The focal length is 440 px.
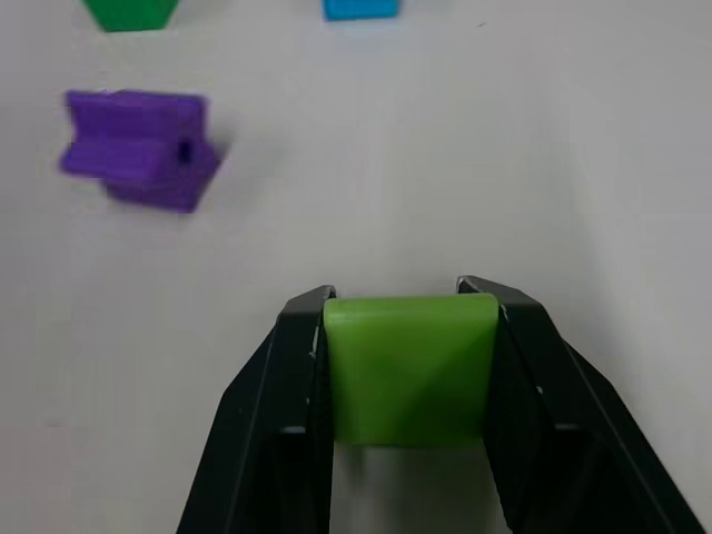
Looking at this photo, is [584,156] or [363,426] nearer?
[363,426]

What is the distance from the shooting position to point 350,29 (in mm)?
178

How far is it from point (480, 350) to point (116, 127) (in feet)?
0.361

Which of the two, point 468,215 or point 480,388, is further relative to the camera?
point 468,215

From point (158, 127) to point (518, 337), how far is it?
0.102 m

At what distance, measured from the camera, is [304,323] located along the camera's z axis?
71 millimetres

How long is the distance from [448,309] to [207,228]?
0.080 metres

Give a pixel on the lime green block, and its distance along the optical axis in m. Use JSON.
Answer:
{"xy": [411, 365], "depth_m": 0.075}

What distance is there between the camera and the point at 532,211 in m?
0.115

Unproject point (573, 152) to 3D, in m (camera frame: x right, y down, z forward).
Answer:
(0.062, -0.032, 0.125)

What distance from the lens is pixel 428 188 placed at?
4.86 inches

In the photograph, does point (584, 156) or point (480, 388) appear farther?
point (584, 156)

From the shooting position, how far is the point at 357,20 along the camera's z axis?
18.2cm

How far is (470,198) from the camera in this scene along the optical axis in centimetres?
12.0

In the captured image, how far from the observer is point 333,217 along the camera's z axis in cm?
12.1

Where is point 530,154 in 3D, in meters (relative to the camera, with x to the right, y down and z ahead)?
(0.050, -0.032, 0.126)

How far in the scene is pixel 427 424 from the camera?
0.078 meters

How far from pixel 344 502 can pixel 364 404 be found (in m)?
0.019
